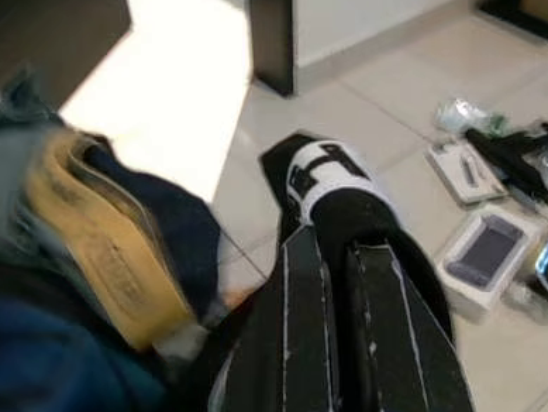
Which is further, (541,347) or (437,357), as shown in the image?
(541,347)

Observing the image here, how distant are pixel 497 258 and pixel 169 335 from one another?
0.867m

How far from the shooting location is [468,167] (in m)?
1.217

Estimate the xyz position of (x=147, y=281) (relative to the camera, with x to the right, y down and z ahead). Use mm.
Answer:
(-60, 35, 276)

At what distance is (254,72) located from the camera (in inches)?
57.00

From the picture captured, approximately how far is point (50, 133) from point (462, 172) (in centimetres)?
102.2

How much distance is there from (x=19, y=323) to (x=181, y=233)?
0.291 ft

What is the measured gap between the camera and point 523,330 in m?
0.984

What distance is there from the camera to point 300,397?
0.221 ft

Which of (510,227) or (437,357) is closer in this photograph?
(437,357)

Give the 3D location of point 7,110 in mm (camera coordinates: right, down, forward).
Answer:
(-164, -59, 351)

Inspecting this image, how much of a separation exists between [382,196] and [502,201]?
1.150 m

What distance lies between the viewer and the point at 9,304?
10.97 inches

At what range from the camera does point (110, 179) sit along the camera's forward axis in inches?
12.41

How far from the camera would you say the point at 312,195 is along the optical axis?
0.120m

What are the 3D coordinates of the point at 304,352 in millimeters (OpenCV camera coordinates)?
(4, 18, 73)

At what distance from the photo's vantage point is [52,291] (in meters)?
0.285

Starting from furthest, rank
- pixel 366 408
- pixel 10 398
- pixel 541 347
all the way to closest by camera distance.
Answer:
1. pixel 541 347
2. pixel 10 398
3. pixel 366 408

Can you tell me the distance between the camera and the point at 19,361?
0.266 metres

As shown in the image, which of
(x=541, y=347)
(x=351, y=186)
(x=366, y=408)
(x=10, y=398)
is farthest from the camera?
(x=541, y=347)

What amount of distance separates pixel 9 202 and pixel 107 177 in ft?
0.170

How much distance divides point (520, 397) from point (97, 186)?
83.5 centimetres

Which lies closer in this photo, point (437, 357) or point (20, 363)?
point (437, 357)
